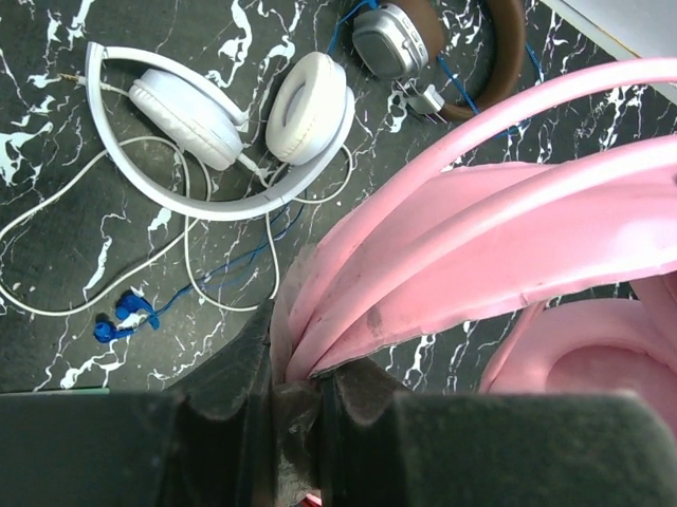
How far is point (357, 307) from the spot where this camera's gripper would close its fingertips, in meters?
0.058

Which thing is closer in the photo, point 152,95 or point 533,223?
point 533,223

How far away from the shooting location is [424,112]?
45.1cm

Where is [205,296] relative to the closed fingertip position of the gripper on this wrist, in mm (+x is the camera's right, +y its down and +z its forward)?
(-108, 20, 262)

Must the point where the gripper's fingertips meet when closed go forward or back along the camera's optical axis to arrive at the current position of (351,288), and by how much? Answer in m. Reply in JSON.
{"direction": "back", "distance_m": 0.051}

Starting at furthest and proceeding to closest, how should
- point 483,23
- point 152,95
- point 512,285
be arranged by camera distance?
point 483,23 → point 152,95 → point 512,285

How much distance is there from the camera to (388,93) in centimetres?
45.9

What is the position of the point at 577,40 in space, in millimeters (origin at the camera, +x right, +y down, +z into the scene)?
(276, -247, 550)

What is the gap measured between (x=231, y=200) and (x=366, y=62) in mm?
178

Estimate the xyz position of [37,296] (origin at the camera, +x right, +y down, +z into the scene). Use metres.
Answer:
(-0.248, 0.035, 0.357)

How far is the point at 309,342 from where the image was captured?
98 mm

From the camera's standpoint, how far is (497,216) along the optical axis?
0.307 ft

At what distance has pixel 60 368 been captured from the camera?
0.374 meters

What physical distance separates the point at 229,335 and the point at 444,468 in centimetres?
42.3

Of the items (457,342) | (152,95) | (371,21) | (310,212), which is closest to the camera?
(152,95)

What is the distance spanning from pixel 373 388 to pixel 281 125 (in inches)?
12.94

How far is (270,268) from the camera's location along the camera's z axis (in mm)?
439

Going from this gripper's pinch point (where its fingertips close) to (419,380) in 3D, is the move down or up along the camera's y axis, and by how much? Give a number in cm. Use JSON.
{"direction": "down", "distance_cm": 13.1}

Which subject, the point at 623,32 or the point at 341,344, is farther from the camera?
the point at 623,32

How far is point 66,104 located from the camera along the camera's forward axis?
1.119ft

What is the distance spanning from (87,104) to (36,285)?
0.153 meters

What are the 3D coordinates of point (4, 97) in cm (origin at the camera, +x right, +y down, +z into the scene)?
(-25.1, -11.8, 32.3)

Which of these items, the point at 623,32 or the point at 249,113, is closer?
the point at 249,113

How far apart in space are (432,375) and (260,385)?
19.71 inches

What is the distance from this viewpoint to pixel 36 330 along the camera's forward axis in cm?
36.1

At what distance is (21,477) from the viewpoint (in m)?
0.028
